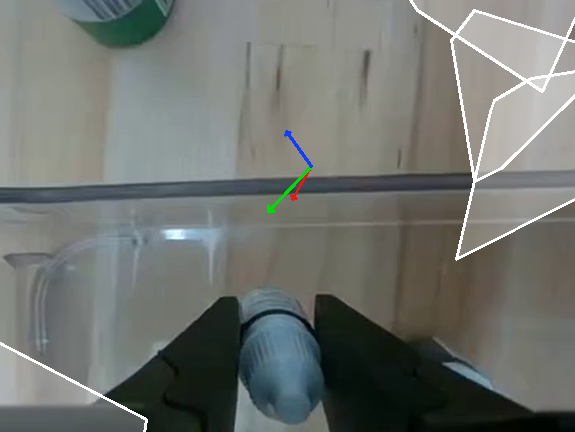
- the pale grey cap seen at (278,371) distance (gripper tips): 2.1 centimeters
